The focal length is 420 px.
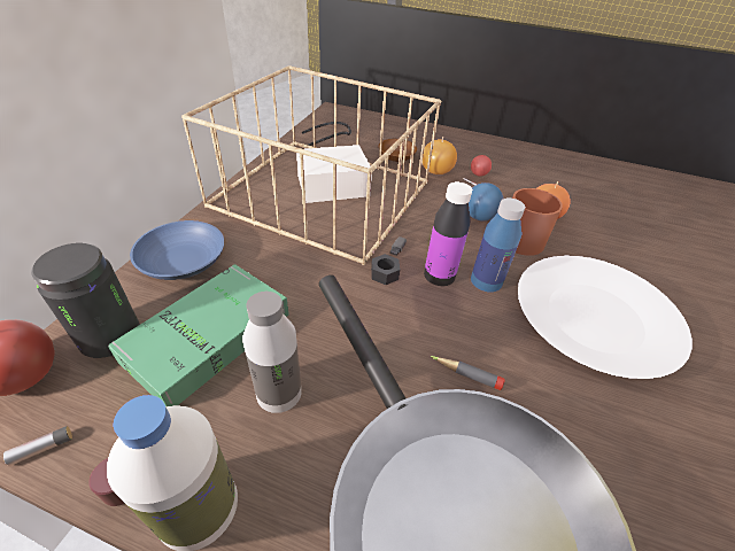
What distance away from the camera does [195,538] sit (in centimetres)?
33.1

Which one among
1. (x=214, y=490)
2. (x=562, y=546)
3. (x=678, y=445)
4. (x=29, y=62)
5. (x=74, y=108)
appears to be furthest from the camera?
(x=74, y=108)

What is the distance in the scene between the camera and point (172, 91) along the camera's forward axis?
3.110 feet

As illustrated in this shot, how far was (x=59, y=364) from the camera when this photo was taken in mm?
468

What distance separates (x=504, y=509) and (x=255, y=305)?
0.289m

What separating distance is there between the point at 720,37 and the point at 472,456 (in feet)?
8.163

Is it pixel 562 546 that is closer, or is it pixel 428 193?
pixel 562 546

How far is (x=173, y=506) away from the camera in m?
0.283

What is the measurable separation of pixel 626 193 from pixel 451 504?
2.322ft

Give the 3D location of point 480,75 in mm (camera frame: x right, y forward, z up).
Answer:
(243, 900, 431)

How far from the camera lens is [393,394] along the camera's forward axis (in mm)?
411

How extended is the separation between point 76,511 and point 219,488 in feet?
0.493

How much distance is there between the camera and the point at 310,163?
2.349 feet

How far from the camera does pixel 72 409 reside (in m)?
0.431

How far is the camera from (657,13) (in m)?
2.007

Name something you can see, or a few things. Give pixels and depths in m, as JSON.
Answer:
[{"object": "bottle", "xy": [449, 235], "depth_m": 0.532}, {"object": "battery", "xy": [37, 445], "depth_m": 0.389}, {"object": "nut", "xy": [385, 264], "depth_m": 0.607}]

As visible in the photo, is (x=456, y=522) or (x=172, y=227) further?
(x=172, y=227)

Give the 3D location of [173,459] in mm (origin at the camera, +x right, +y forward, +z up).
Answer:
(-127, 274, -121)
